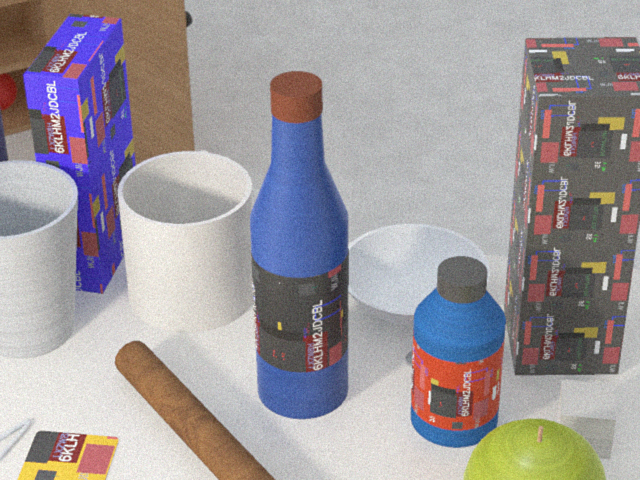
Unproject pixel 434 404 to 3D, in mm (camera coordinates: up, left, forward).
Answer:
(-102, -71, 934)

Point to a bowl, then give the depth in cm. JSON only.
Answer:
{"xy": [402, 267], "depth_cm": 109.1}

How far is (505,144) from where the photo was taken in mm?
2822

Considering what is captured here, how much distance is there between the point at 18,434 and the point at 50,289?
98 mm

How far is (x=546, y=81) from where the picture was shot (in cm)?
89.1

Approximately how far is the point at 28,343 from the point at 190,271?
11.9 centimetres

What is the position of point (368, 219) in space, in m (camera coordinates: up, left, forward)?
(0.036, -0.084, 2.631)

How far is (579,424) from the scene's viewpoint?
0.927 metres

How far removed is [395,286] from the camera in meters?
1.077

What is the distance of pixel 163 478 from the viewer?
36.64 inches

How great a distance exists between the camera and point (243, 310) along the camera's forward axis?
105.8cm

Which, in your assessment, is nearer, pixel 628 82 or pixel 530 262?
pixel 628 82

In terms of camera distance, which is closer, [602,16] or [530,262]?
[530,262]

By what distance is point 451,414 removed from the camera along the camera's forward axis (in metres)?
0.933

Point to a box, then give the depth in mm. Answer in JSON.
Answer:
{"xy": [574, 205], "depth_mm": 923}

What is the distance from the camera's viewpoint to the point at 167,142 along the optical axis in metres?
2.653

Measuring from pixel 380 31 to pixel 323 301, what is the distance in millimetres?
2317

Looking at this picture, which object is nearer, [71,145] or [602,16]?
[71,145]

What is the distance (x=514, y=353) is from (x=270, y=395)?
16.6 centimetres
